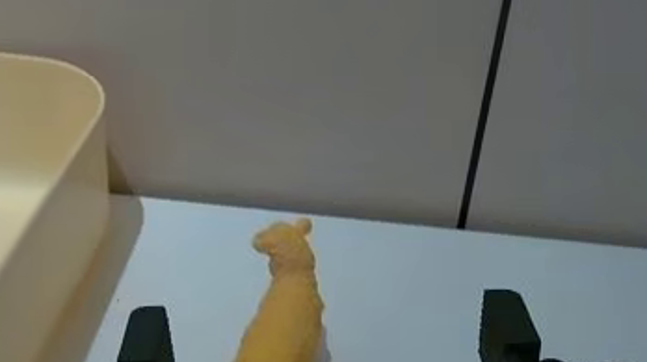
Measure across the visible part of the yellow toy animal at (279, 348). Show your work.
True size: about 2.8 cm
Opposite edges: (243, 341), (316, 356)
Apparent size = sqrt((316 - 243)^2 + (356 - 341)^2) = 75 px
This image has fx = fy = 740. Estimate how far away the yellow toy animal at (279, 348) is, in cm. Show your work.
Distance = focal length * true size / apparent size = 740 * 2.8 / 75 = 27.6 cm
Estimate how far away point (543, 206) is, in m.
0.40
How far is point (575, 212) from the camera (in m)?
0.39
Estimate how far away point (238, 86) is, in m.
0.37
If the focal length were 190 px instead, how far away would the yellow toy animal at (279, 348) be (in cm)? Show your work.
Distance = focal length * true size / apparent size = 190 * 2.8 / 75 = 7.1 cm
